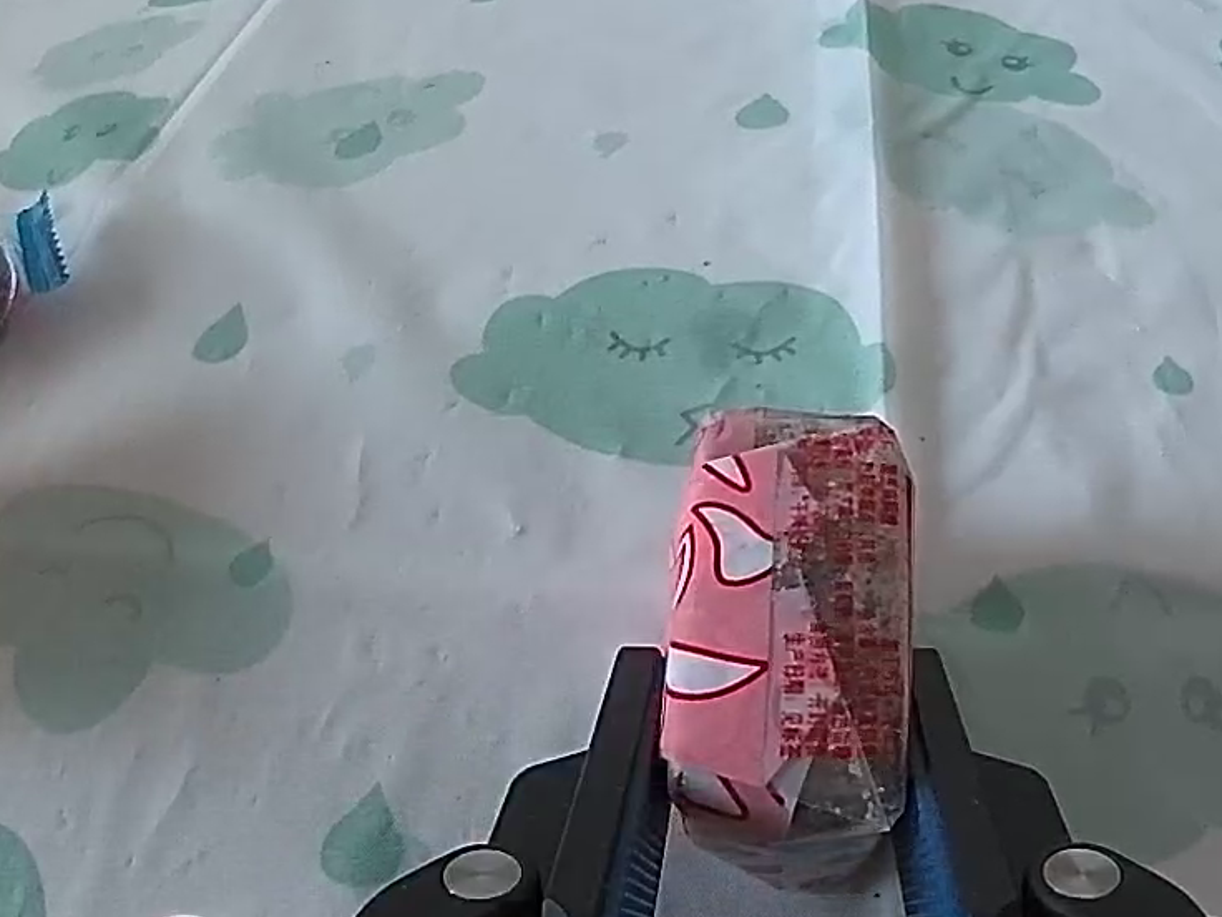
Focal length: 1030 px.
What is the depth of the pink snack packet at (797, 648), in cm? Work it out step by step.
True span ≈ 2.5 cm
Opposite edges: (666, 643), (909, 653)
Apparent span = √((909 − 666)² + (653 − 643)²) = 243 px
Depth = focal length × true span ÷ apparent span = 1030 × 2.5 ÷ 243 = 10.6 cm
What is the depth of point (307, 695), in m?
0.131
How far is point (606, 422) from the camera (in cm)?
16.3
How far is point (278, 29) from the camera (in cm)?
25.7
